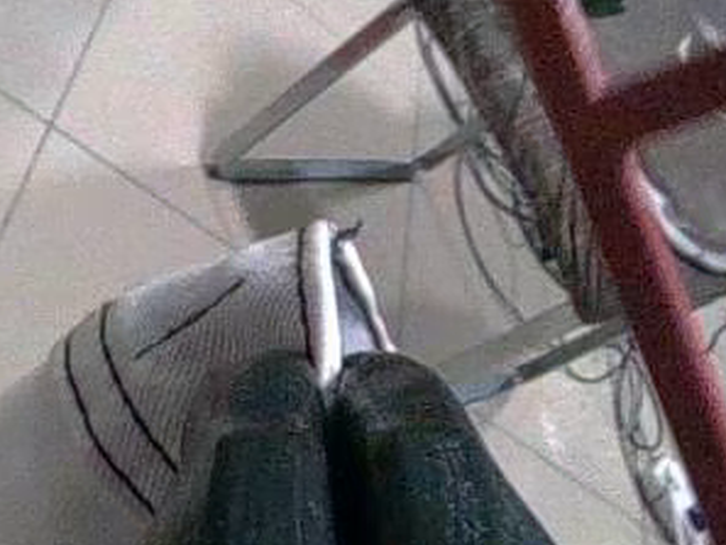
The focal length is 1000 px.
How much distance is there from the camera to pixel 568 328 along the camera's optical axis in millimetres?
966

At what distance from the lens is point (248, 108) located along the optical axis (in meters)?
1.339

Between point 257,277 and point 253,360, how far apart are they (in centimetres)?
2.3

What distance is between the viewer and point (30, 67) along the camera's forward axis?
1.094 metres

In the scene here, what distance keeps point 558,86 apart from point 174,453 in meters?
0.058

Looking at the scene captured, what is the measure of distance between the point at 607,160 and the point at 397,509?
5.5cm

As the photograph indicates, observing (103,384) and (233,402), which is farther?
(103,384)

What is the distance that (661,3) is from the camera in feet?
3.019

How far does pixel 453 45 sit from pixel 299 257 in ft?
2.989

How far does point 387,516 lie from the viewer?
69mm

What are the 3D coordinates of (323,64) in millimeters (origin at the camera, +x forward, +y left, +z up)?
(1096, 46, 227)

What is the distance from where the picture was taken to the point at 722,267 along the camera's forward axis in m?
1.073

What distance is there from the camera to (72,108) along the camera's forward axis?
1.113 m

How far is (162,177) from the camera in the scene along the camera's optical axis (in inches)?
45.90

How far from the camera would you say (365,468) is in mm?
75

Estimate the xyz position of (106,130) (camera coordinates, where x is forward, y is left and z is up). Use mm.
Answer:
(1135, 302, 166)

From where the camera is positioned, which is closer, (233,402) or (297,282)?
(233,402)

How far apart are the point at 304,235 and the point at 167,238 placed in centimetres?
103.9

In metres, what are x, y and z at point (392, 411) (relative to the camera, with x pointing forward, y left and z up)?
(0.081, -0.002, -0.011)
